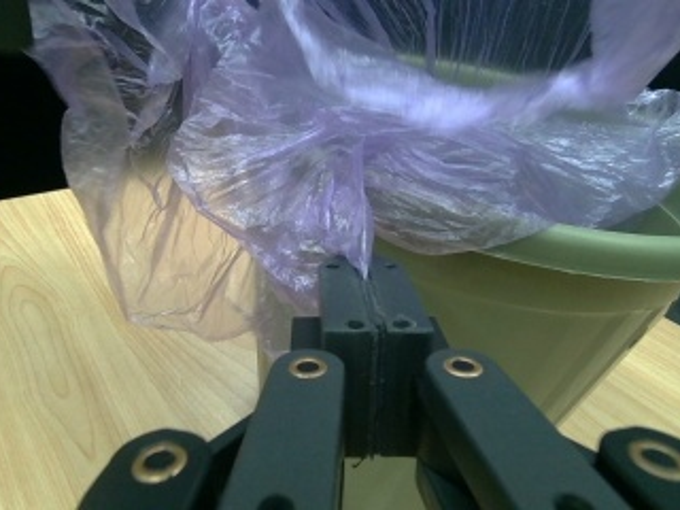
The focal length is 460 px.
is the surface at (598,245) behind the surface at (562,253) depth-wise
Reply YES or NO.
YES

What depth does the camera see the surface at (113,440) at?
Its depth is about 25.5 cm.

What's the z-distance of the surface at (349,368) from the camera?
Depth: 7.8 cm.

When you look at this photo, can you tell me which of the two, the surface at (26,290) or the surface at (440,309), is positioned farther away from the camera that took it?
Looks like the surface at (26,290).

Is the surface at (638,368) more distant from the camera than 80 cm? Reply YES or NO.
NO

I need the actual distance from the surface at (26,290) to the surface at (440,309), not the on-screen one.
About 33.8 cm, straight-line.

